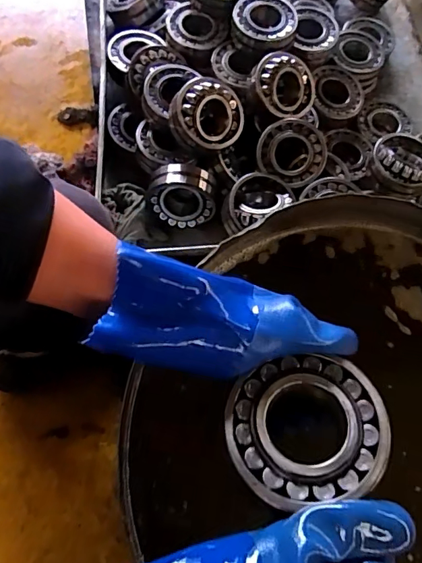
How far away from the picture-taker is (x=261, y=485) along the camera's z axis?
0.311 m

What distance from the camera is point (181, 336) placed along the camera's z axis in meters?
0.321

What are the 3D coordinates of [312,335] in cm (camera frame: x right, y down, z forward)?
(7.3, 3.8, 32.9)

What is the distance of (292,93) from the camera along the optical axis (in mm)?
702

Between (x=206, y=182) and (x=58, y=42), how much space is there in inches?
21.92

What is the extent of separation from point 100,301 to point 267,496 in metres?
0.173

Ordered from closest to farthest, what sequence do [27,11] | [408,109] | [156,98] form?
[156,98] < [408,109] < [27,11]

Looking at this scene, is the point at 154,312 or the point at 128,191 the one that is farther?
the point at 128,191

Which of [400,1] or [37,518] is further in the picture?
[400,1]

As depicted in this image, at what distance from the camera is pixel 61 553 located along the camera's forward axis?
2.276 ft

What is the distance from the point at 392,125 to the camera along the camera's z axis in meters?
0.794

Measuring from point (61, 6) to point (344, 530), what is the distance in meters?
1.132

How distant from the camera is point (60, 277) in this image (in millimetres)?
328

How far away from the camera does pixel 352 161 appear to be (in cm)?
77.4

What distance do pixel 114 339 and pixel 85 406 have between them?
0.486 metres

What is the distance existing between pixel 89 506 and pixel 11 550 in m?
0.115

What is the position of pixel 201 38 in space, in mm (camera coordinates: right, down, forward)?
(-15, -403, 731)

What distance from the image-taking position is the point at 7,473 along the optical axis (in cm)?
72.1

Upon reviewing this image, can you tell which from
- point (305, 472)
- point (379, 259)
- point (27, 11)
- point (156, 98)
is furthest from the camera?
point (27, 11)

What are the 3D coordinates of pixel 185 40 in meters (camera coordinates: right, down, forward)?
(-0.043, -0.400, 0.730)

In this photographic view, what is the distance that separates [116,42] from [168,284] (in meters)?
0.613

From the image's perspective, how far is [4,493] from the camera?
711mm
